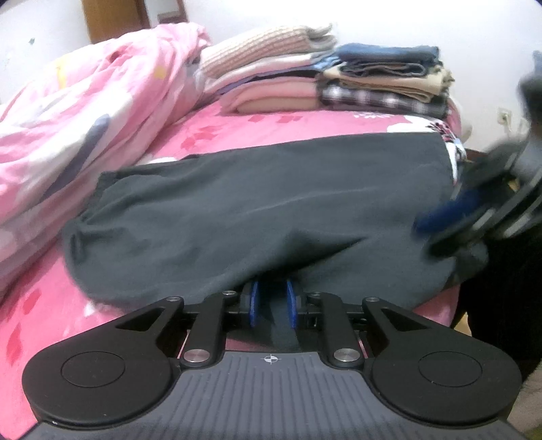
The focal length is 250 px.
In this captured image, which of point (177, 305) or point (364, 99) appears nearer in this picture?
point (177, 305)

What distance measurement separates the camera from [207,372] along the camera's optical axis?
5.3cm

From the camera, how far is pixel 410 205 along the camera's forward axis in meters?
0.20

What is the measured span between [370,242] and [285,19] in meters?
1.62

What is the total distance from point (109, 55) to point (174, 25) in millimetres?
422

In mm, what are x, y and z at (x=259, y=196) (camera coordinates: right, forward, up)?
(-12, 258, 28)

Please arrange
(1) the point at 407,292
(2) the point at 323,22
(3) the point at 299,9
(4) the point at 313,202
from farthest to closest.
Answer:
1. (3) the point at 299,9
2. (2) the point at 323,22
3. (4) the point at 313,202
4. (1) the point at 407,292

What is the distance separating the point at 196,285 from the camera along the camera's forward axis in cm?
17.7

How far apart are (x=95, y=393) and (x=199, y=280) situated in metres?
0.15

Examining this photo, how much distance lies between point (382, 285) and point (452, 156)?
0.23 metres

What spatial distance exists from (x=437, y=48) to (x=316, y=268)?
570 mm

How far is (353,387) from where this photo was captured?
0.05m

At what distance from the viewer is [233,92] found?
0.57 m

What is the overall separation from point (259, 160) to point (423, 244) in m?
0.22

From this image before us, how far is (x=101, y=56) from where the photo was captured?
17.50 inches

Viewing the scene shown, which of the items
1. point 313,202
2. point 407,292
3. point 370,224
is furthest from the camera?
point 313,202

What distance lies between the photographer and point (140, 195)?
292 mm

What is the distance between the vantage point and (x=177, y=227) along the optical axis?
0.762 ft

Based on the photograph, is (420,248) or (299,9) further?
(299,9)

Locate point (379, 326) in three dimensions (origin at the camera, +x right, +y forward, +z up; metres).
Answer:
(0.035, 0.072, -0.033)

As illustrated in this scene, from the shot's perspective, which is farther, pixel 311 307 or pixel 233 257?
pixel 233 257

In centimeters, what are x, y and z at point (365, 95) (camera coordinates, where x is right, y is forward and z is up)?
(18.0, 42.0, 24.5)

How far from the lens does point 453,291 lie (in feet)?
0.53
